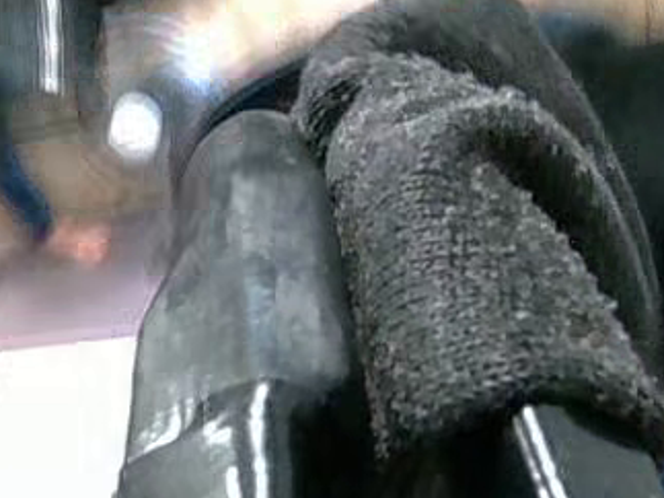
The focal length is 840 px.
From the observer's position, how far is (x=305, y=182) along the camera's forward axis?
6.7 cm

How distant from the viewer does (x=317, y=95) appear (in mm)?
81

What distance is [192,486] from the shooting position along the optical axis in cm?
6.8

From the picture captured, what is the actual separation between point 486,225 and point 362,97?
23 mm

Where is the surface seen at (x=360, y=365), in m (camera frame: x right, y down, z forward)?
(0.002, 0.008, 0.059)

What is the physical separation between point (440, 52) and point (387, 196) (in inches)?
1.82

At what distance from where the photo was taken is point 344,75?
0.082 metres

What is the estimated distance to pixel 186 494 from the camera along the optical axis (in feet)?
0.225

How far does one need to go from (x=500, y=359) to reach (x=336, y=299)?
12mm

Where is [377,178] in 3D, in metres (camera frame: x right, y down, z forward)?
(0.003, -0.006, 0.065)

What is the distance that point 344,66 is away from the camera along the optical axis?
8.4 cm

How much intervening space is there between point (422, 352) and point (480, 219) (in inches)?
0.41

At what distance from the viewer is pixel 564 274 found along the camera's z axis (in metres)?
0.060

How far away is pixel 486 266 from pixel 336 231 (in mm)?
13

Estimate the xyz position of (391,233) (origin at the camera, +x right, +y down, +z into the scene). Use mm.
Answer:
(4, -1, 62)

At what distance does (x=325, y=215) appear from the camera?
6.5cm

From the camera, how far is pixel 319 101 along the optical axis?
79 millimetres
